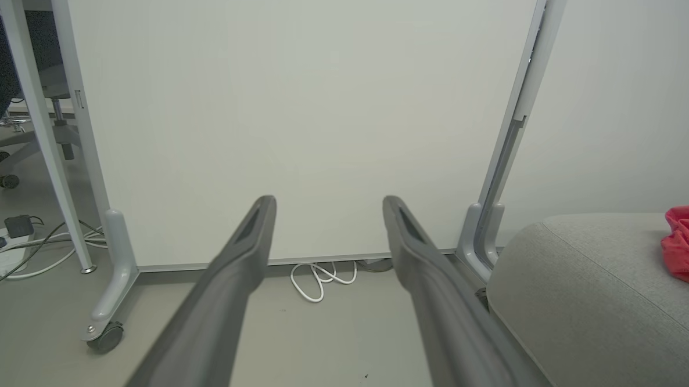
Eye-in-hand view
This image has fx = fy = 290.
Q: Which one's nearer, the spot at pixel (322, 188) or the spot at pixel (565, 190)?
A: The spot at pixel (322, 188)
Q: Give me the range from the camera to the spot at pixel (341, 127). (in m)
A: 0.671m
Q: Give me the depth of the spot at pixel (607, 47). (in m)
A: 0.702m
Q: Checking: how far is the spot at pixel (323, 114) from the spot at pixel (354, 192)? (in m)
A: 0.224m
Q: From the camera's point of view, is the spot at pixel (179, 225) more than 0.42m away? Reply YES or NO.
A: YES
Q: So which is further, the spot at pixel (354, 192) or the spot at pixel (323, 114)?
A: The spot at pixel (354, 192)
